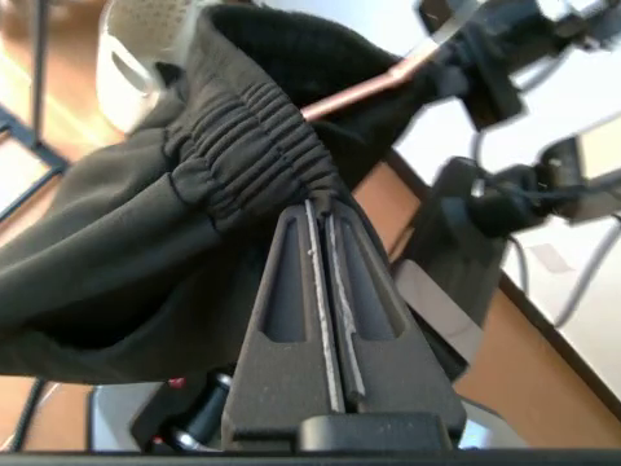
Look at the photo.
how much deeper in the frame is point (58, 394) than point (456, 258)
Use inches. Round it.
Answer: 17
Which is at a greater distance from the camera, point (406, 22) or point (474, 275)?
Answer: point (406, 22)
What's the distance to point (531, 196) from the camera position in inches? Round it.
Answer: 19
